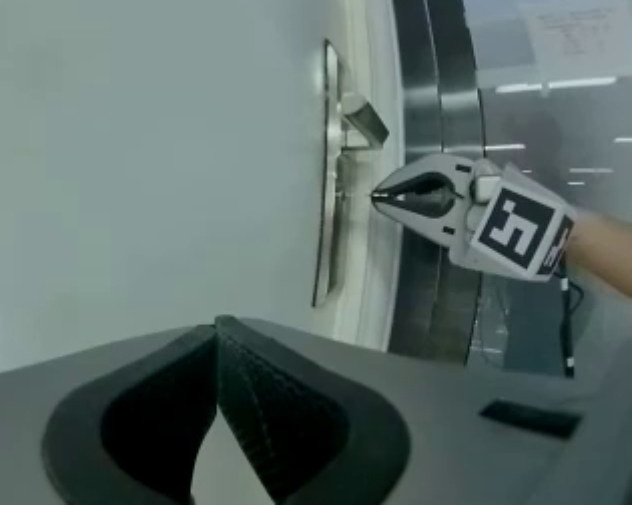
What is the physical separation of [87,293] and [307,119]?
0.901 ft

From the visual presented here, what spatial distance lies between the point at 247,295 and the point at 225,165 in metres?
0.109

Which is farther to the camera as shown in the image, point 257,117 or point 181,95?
point 257,117

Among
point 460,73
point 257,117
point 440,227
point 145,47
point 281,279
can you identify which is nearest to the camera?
point 145,47

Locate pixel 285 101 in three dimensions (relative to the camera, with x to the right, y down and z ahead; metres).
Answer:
(-0.023, -0.143, 0.266)

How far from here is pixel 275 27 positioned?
0.237 metres

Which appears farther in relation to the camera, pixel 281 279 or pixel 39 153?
pixel 281 279

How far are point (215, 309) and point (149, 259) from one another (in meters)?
0.074

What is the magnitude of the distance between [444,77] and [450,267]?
1.585 ft

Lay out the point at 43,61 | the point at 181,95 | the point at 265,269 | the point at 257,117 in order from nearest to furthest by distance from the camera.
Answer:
the point at 43,61, the point at 181,95, the point at 257,117, the point at 265,269

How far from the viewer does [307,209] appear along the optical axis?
0.330 metres

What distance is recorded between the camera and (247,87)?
0.690 feet

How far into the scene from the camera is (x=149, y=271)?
0.154 meters

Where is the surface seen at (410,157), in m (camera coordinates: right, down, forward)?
(0.236, -0.220, 0.736)

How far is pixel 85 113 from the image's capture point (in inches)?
3.91

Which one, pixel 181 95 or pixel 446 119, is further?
pixel 446 119

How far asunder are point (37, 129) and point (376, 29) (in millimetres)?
519

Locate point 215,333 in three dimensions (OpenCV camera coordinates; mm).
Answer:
(-33, 29, 101)

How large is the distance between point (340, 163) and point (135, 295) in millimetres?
296

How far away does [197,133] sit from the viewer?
17.0cm

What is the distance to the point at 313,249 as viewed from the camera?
1.165ft

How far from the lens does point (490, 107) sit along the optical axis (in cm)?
73.2

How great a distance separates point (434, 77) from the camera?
0.723 metres
